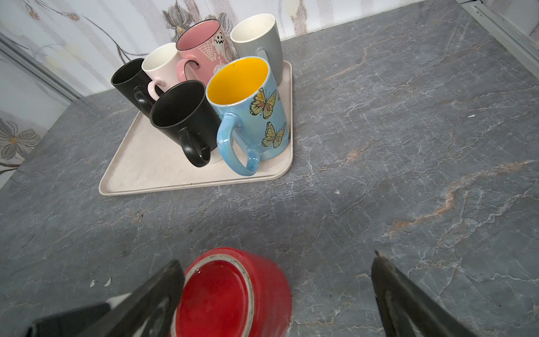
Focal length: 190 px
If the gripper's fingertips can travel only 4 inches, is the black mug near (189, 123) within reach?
No.
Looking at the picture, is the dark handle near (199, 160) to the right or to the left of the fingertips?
left
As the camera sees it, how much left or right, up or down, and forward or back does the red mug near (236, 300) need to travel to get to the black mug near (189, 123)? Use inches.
3.3 to the left, 5.6 up, 4.2 forward
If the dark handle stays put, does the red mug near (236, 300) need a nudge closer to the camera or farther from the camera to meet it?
farther
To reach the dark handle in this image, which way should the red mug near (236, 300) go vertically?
up
